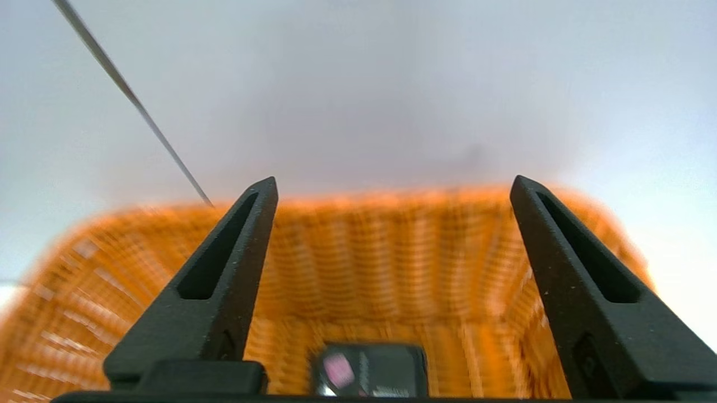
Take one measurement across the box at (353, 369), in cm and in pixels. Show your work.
Physical size ~ 4.3 cm
Edge pixels: (311, 369), (426, 370)
Size in the image = sqrt((426 - 311)**2 + (370 - 369)**2) = 115 px
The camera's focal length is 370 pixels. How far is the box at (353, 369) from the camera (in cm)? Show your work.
Distance from the camera = focal length * physical size / size in the image = 370 * 4.3 / 115 = 13.8 cm
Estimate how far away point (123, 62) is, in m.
0.147
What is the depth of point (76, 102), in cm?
16.3
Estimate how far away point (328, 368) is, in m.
0.137
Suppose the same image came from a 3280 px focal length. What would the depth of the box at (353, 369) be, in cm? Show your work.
Distance from the camera = focal length * physical size / size in the image = 3280 * 4.3 / 115 = 122.6 cm
